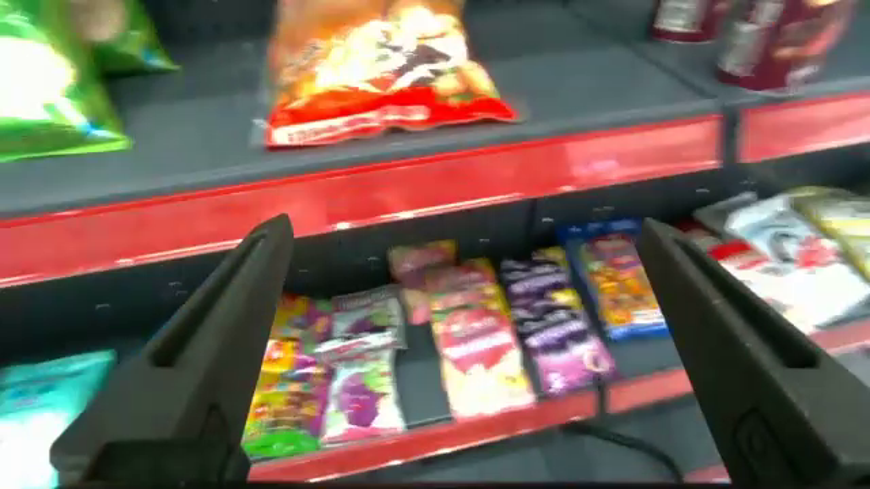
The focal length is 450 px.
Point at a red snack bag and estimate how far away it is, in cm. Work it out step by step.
Pixel: (381, 75)
Opposite edges: (269, 74), (488, 74)
Apparent size = 488 − 269 = 219 px
Real size ≈ 15.6 cm
Distance = focal length × real size / apparent size = 450 × 15.6 / 219 = 32.1 cm
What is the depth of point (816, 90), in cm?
34.0
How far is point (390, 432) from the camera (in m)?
0.57
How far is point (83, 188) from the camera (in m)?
0.28
